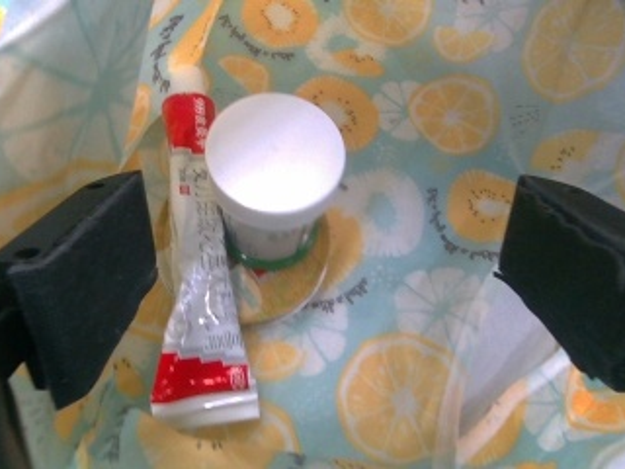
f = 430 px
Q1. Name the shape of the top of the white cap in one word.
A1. Round

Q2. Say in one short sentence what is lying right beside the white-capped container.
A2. A red and white tube is lying beside it.

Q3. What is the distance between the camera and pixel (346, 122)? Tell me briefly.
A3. Looks like 22 cm.

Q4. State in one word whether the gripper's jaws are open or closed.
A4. Open

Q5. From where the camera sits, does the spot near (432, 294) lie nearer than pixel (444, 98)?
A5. yep

